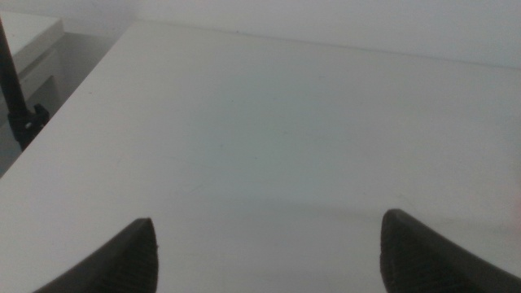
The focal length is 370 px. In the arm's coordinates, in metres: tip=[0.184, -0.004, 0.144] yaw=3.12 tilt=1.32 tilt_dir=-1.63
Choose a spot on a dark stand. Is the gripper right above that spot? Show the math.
Dark stand: at (19, 114)
Where the gripper would land: below the picture
Error right in the picture ≈ -0.256 m
Error up in the picture ≈ 0.286 m
Picture right, in the arm's axes = (cos(yaw), sin(yaw)) = (cos(3.12), sin(3.12)) = (-1.000, 0.022)
Picture up, in the arm's axes = (-sin(yaw), cos(yaw)) = (-0.022, -1.000)
Move = error right × picture right + error up × picture up = -0.256 × (-1.000, 0.022) + 0.286 × (-0.022, -1.000) = (0.250, -0.292) m
Target = tip + move = (0.184, -0.004) + (0.250, -0.292) = (0.434, -0.296) m
Distance to move = √(0.250² + (-0.292)²) = 0.384 m
Lined up (within 0.02 m)? 0.384 ≥ 0.02, so no
